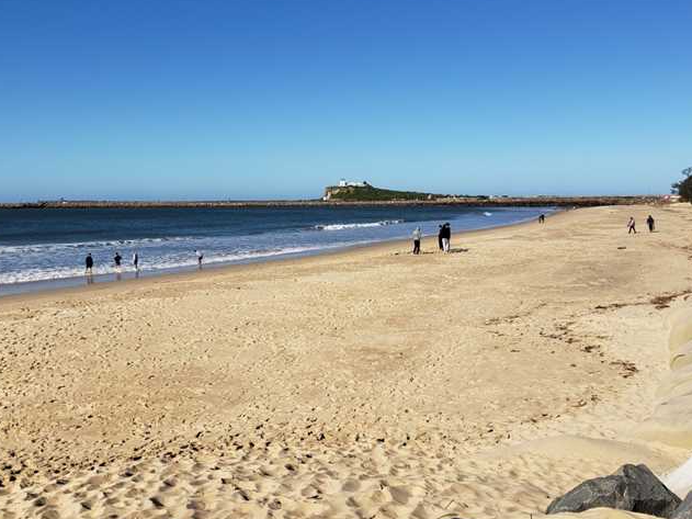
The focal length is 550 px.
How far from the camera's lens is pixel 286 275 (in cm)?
2452

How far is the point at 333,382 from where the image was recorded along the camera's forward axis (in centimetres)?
1043

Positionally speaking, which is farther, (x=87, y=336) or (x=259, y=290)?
(x=259, y=290)

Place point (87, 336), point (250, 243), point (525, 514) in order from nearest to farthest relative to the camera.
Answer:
1. point (525, 514)
2. point (87, 336)
3. point (250, 243)

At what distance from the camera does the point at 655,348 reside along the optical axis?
37.9ft

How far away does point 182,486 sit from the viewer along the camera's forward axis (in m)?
6.17

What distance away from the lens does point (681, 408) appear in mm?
7388

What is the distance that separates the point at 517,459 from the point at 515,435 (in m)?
0.98

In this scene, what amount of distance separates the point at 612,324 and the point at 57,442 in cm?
1218

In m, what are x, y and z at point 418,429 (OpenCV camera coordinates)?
(1.07, 2.48, 8.18)

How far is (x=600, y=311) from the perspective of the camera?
15.3 metres

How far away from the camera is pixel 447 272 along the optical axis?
2351 centimetres

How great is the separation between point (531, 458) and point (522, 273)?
16512 mm

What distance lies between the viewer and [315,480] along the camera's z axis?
6.30 m

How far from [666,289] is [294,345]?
12.9 meters

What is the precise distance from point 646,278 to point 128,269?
25.3 m

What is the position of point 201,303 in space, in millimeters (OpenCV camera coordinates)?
(-4650, 1404, 18200)

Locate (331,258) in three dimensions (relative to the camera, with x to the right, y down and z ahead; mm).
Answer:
(-813, -74, 32764)

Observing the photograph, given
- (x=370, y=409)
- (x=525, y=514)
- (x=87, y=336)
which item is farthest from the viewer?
(x=87, y=336)

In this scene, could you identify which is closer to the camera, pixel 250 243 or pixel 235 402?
pixel 235 402

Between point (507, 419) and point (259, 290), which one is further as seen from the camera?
point (259, 290)

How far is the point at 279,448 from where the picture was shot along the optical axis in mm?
7646

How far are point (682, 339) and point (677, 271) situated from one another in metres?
12.1
